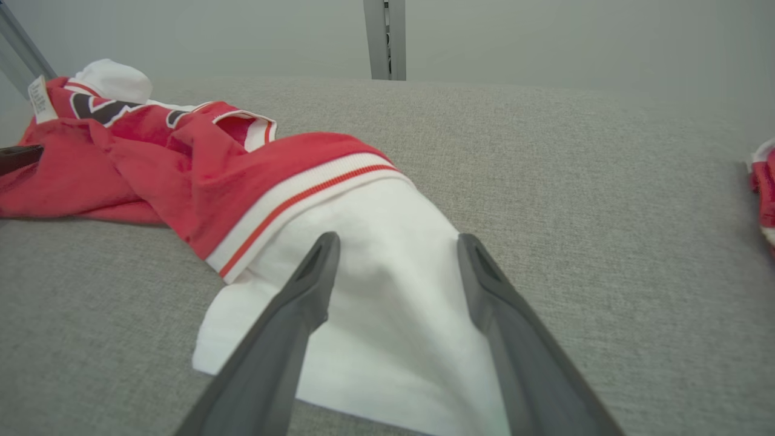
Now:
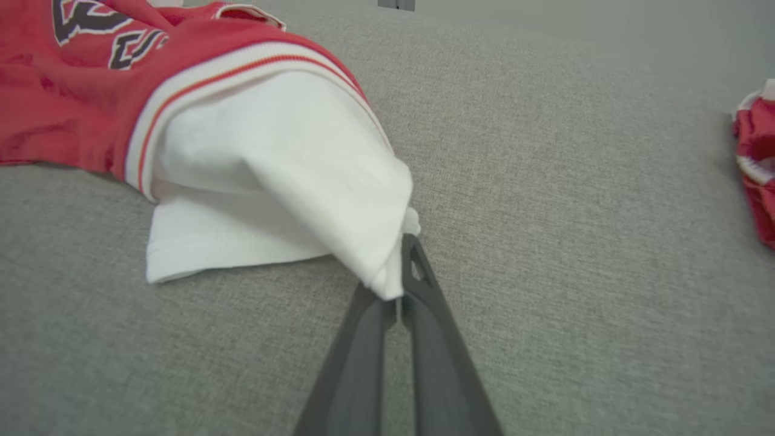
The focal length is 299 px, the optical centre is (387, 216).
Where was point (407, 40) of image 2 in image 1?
[393, 122]
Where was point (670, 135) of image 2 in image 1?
[682, 203]
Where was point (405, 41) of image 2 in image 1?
[391, 123]
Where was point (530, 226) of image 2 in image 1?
hidden
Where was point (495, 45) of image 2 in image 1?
[482, 115]
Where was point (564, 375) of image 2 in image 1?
out of view
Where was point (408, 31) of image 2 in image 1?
[395, 111]
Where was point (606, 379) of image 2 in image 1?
out of view
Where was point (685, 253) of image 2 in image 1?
[716, 364]
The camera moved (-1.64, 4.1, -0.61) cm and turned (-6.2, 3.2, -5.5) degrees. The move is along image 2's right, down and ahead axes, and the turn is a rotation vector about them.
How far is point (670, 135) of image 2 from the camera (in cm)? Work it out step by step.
Same point in image 1: (682, 203)
Lens distortion: too large to triangulate
Estimated depth ≈ 18.3 cm
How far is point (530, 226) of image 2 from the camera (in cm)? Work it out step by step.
Same point in image 1: hidden, so can't triangulate
Estimated depth ≈ 13.4 cm
